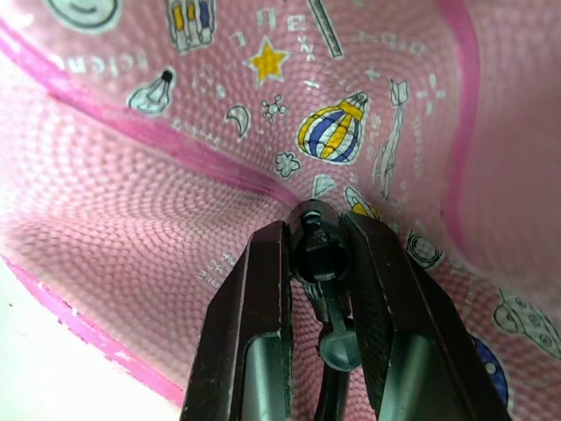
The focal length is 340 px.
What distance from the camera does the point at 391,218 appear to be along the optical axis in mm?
97

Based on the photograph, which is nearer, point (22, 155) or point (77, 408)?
point (22, 155)

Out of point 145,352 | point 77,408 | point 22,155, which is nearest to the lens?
point 22,155

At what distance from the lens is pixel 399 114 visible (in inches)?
3.09

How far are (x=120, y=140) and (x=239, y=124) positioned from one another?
0.99 inches

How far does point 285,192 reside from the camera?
0.104 meters

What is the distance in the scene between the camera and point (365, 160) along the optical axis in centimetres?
9.5

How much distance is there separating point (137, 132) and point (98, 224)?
0.028 meters

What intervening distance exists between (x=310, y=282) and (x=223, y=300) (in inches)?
1.18

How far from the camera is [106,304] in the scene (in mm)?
83

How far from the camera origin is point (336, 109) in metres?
0.086

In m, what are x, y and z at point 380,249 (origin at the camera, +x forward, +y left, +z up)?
(0.076, -0.022, -0.009)

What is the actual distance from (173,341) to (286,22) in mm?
79

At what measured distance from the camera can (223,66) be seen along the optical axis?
6.6cm

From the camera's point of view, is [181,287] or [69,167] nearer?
[69,167]

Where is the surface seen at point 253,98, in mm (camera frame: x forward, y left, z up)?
(77, 6, 24)

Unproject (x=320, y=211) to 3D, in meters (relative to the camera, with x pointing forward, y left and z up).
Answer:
(0.095, -0.011, -0.001)

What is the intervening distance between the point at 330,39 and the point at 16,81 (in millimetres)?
57

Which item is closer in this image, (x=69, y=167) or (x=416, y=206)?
(x=69, y=167)

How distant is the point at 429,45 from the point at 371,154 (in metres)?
0.033

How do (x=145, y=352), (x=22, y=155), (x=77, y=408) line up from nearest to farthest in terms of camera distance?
(x=22, y=155) → (x=145, y=352) → (x=77, y=408)

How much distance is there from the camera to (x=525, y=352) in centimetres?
7.3

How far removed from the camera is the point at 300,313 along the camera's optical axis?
10.3 centimetres
